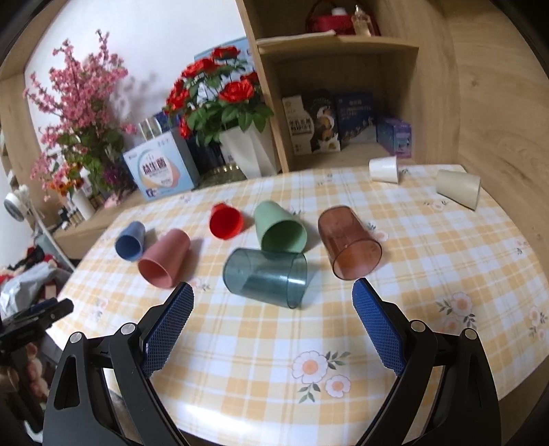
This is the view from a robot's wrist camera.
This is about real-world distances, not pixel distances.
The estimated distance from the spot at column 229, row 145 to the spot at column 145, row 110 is 69.0 centimetres.
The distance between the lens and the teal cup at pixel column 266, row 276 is 23.5 centimetres.
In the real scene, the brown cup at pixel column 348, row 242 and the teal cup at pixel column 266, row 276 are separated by 10.3 centimetres, point to point.
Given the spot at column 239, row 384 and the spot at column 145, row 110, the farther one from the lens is the spot at column 145, row 110.
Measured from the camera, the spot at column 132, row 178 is 98.1 centimetres away.
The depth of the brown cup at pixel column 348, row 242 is 23.7 centimetres.
